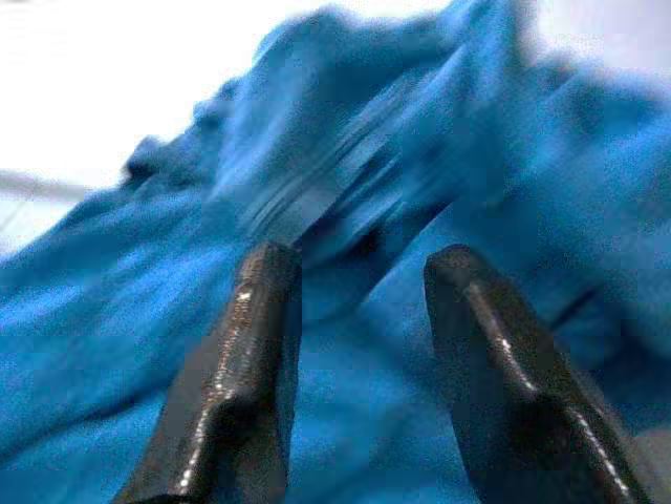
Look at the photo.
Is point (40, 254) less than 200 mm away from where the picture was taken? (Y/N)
Y
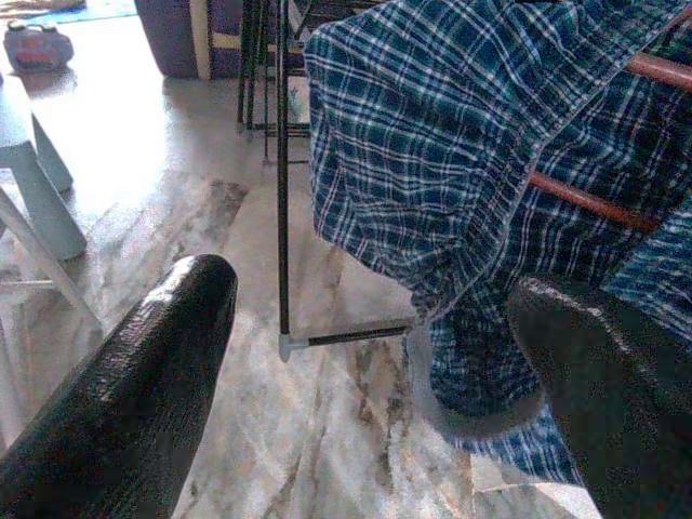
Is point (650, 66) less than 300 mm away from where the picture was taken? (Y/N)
Y
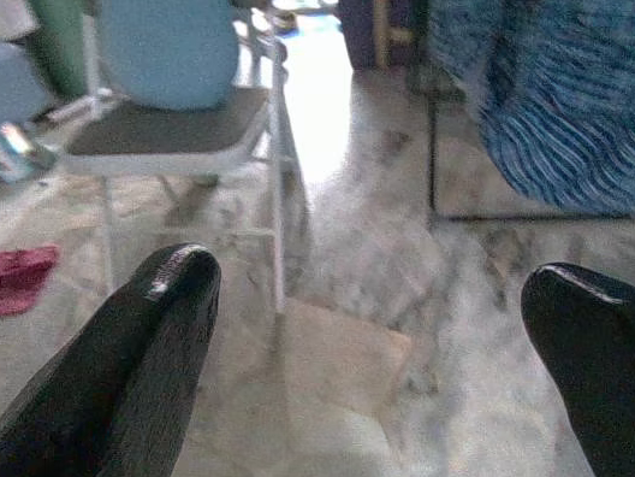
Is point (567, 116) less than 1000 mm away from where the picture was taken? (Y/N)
Y
